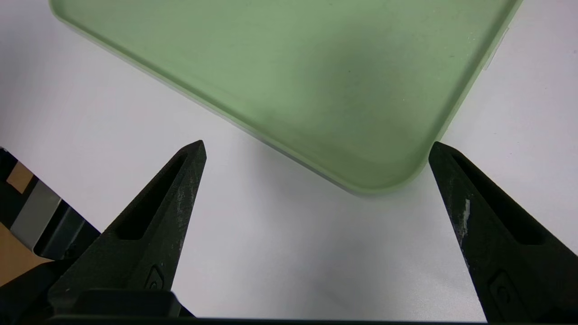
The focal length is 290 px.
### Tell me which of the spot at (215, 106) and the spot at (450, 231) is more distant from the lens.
the spot at (215, 106)

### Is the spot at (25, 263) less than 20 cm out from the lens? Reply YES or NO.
NO

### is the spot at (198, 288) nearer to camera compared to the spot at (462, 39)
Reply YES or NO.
NO

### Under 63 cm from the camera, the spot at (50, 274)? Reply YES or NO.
YES

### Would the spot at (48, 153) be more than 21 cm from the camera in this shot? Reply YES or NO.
YES

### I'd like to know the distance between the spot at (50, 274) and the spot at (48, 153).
~11.5 cm

